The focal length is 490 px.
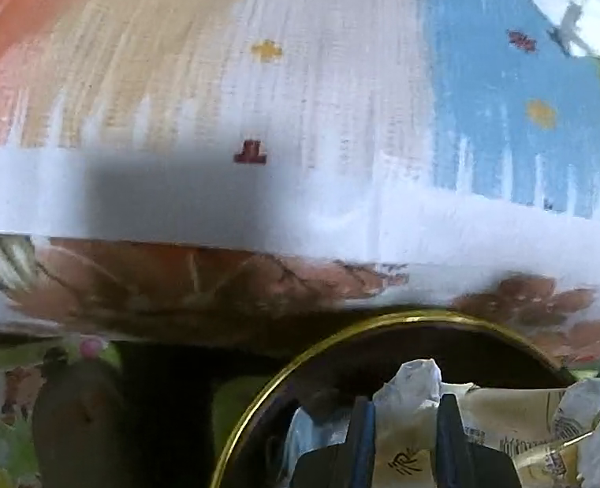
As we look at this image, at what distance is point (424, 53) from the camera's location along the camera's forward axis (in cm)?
23.4

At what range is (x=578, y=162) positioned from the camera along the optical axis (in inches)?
8.95

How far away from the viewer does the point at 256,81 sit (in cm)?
21.4

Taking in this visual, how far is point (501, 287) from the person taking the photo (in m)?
0.25

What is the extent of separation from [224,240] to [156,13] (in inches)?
4.96

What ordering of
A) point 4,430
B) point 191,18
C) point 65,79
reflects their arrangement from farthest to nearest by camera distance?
point 4,430 > point 191,18 > point 65,79

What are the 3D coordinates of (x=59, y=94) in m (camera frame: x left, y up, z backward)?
(0.115, 0.071, -0.200)

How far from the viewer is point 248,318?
0.840 ft

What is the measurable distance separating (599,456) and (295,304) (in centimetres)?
16.4

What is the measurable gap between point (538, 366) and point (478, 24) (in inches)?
8.13

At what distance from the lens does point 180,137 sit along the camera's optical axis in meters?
0.20

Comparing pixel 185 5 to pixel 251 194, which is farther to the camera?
pixel 185 5

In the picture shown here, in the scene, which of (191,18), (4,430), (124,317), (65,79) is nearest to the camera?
(65,79)

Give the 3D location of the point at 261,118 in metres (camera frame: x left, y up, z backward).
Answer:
(0.018, 0.055, -0.209)

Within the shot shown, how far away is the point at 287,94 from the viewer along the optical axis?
21.4cm

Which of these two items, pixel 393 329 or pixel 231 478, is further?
pixel 393 329

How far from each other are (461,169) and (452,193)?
13 mm

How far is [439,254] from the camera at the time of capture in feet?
0.73

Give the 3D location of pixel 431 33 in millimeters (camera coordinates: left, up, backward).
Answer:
(-66, 116, -240)

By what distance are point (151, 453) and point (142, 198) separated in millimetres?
318

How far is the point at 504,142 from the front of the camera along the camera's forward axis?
0.22 meters

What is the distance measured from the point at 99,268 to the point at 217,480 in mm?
113

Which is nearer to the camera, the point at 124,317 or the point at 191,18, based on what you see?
the point at 191,18
